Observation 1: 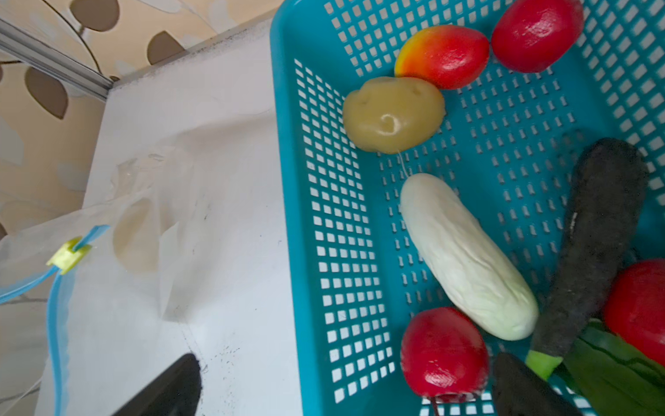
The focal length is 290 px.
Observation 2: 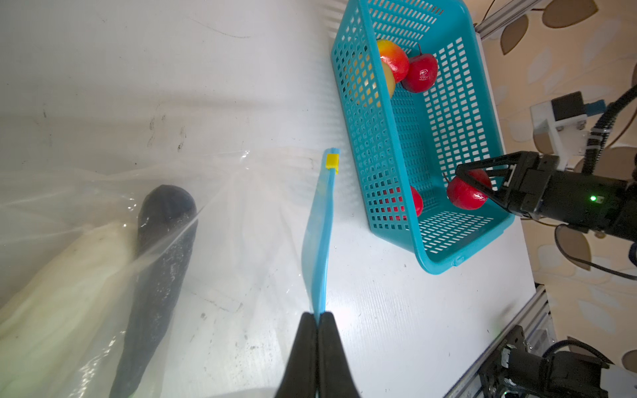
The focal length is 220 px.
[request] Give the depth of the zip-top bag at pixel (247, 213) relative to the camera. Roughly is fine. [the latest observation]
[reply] 252 mm
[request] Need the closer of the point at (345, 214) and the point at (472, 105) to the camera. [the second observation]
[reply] the point at (345, 214)
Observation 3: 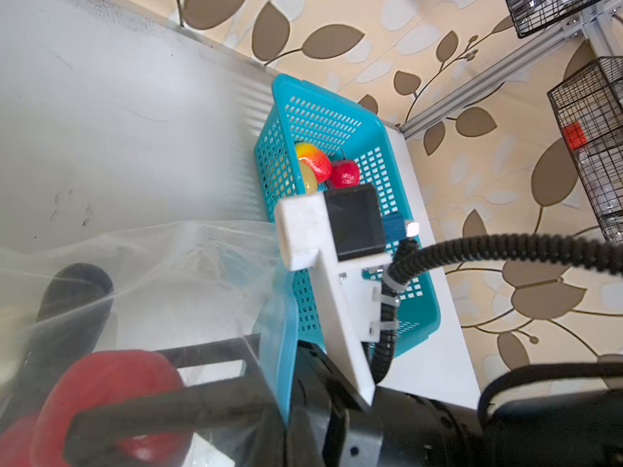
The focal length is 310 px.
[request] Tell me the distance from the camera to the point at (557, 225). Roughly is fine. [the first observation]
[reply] 220 mm
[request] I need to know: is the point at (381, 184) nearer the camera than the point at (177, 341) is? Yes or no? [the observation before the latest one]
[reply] no
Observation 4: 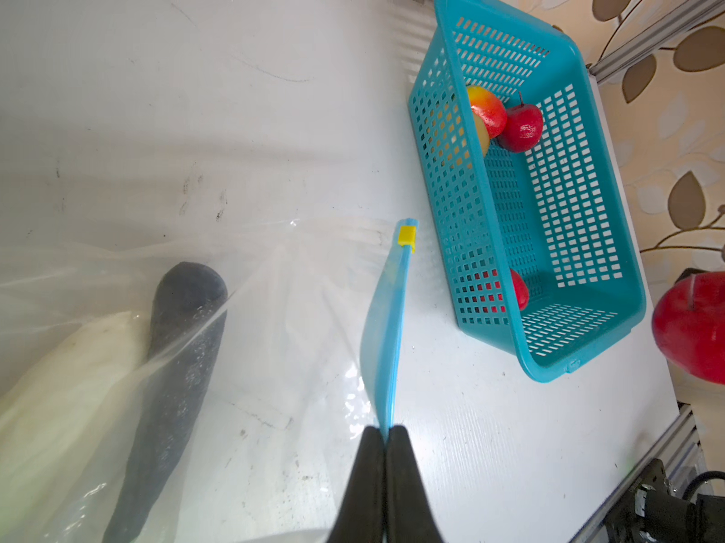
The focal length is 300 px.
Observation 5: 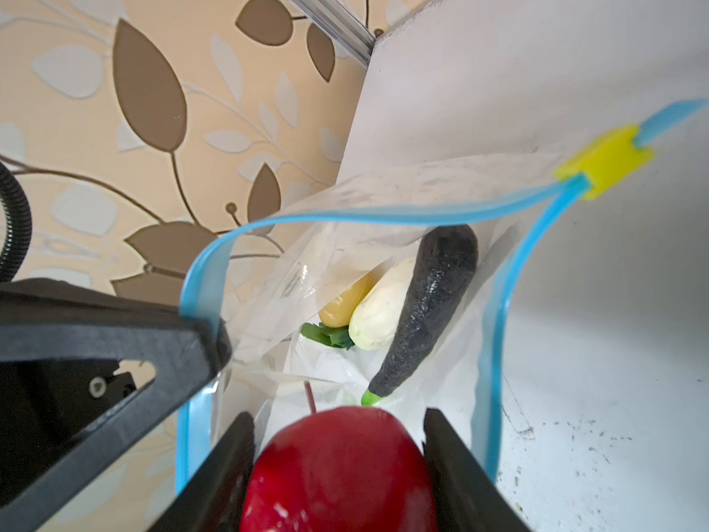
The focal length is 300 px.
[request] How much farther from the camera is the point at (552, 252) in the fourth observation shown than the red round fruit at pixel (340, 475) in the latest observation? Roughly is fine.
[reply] 358 mm
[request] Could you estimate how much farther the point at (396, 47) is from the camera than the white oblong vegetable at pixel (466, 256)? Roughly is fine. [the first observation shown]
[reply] 92 mm
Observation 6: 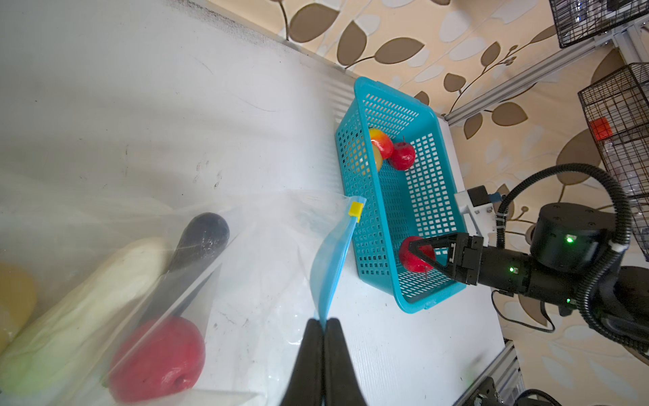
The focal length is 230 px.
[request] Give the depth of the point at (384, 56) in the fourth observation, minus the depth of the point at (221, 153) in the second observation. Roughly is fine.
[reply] 119 mm
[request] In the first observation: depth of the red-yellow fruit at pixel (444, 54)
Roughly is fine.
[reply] 244 mm
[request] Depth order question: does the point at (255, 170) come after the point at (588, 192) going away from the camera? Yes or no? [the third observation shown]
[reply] no
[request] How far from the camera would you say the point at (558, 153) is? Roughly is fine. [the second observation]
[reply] 278 mm
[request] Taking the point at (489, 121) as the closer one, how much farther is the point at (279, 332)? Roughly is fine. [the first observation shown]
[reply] 55 mm
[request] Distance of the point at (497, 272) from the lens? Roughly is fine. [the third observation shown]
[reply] 812 mm
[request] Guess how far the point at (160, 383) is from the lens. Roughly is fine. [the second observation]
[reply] 196 mm
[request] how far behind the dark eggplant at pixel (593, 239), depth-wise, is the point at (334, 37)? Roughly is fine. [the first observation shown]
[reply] 105 mm
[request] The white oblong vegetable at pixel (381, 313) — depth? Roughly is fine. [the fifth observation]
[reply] 273 mm
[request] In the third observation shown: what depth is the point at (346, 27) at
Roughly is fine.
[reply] 569 mm
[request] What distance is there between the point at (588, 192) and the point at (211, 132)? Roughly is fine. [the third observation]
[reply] 669 mm
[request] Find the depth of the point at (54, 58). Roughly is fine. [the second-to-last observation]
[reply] 330 mm
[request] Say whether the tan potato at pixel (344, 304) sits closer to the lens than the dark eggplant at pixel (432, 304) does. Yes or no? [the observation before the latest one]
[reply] no
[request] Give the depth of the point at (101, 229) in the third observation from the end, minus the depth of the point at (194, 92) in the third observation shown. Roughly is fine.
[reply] -205 mm
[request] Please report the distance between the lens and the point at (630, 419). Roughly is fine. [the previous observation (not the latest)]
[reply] 175 mm
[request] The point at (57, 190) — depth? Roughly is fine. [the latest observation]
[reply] 214 mm
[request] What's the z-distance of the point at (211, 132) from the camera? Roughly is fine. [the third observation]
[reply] 425 mm
